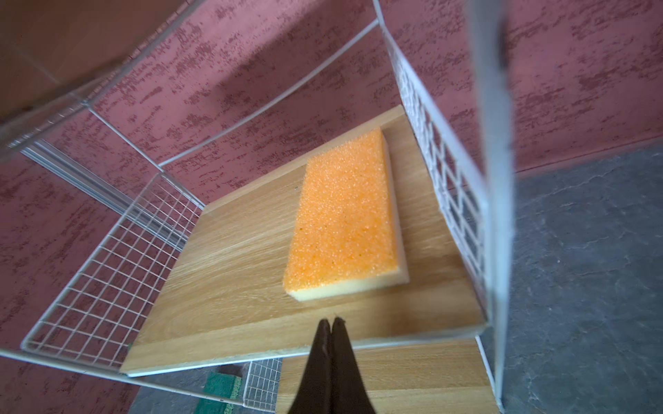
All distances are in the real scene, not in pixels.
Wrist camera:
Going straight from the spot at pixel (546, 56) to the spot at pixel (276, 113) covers 37.1 centimetres.
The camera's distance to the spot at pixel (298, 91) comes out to 35.6 centimetres.
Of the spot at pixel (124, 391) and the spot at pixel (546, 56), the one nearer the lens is the spot at pixel (546, 56).
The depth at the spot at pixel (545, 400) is 23.7 centimetres.
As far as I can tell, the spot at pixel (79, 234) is 56.6 centimetres from the camera.
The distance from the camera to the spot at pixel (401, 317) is 11.1 centimetres.
